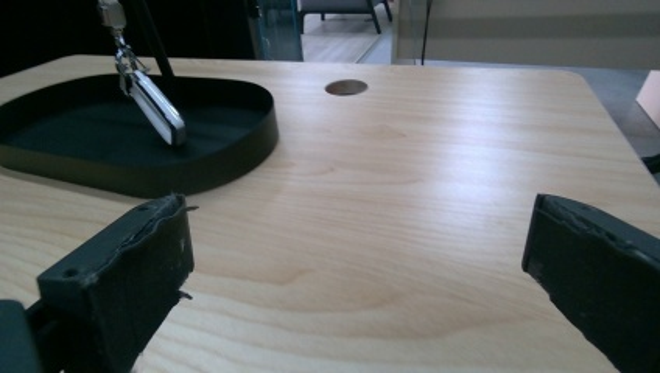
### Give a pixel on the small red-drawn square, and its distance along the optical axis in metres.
I can't see the small red-drawn square here.

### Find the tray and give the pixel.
(234, 146)

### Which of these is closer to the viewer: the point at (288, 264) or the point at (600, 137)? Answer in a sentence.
The point at (288, 264) is nearer.

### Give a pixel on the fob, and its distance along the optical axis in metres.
(156, 109), 0.282 meters

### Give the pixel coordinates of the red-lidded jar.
I don't see a red-lidded jar.

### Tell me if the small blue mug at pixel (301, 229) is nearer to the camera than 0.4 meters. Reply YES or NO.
I'd need a view that shows the small blue mug, and this one doesn't.

